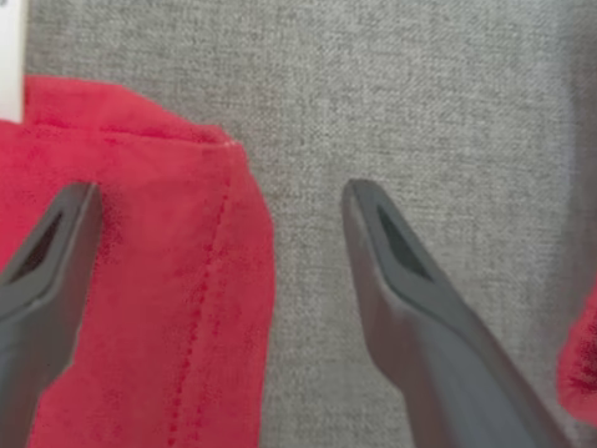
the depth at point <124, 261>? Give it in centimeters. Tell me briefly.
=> 11.0cm or so.
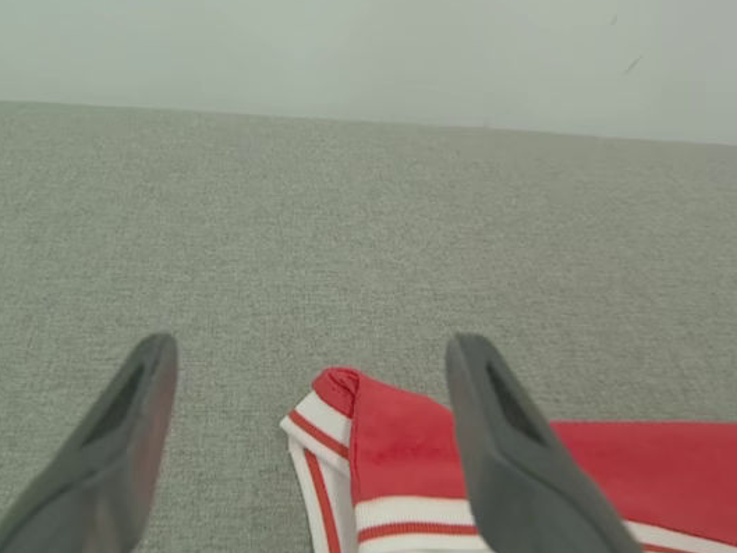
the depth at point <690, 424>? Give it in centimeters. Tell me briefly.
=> 25.1cm or so.
